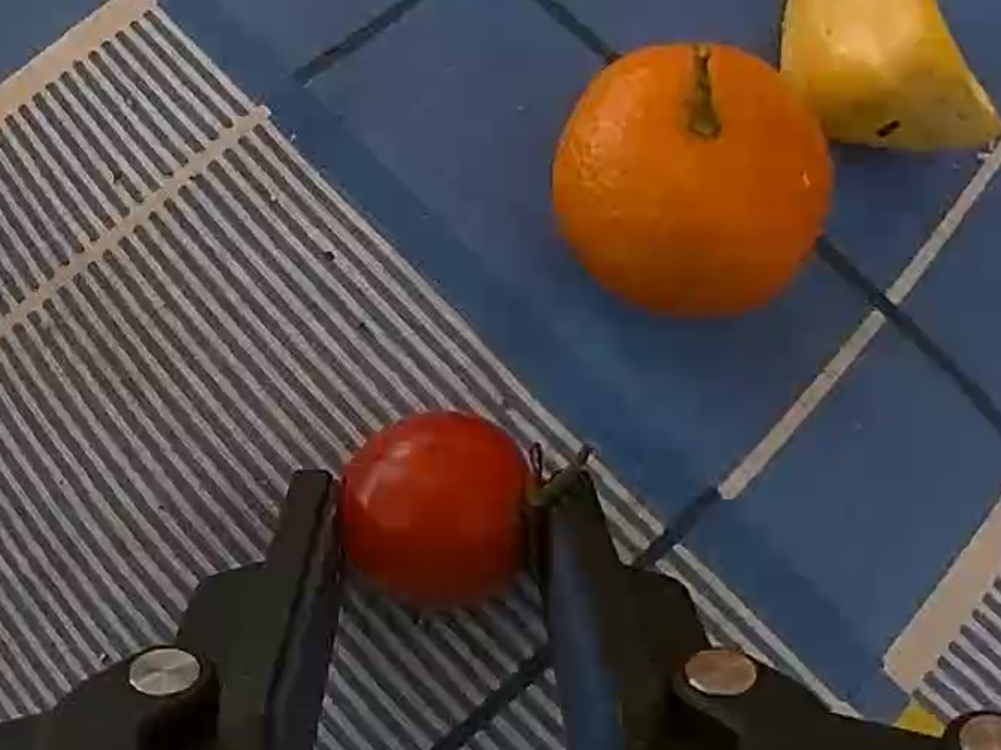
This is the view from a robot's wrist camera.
Q: In a mirror-image copy of the picture, is the small red tomato at (x=437, y=486) farther left than the orange at (x=694, y=163)?
A: no
Q: Starting at the orange at (x=694, y=163) in the picture, which direction, right or left, leads horizontally to the small red tomato at (x=437, y=486)?
A: left
Q: With a gradient filter shading the upper part of the frame, which of the small red tomato at (x=437, y=486) or the orange at (x=694, y=163) receives heavier shading?
A: the orange
Q: If the photo were flipped vertically, which side would the blue checked cloth at (x=97, y=170) be on, right or left?
A: left
Q: Should the camera pan right to bring the blue checked cloth at (x=97, y=170) to the centre of the shot?
A: no
